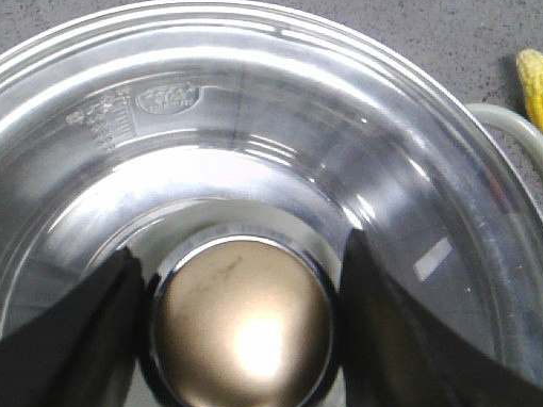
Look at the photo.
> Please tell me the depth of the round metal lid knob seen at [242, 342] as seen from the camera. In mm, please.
108 mm
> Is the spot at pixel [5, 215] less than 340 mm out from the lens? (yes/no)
Yes
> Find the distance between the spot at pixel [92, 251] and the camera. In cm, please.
24.8 cm
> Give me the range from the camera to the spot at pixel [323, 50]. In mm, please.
201 mm
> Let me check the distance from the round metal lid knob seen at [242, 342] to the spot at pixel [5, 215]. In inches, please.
5.4 in
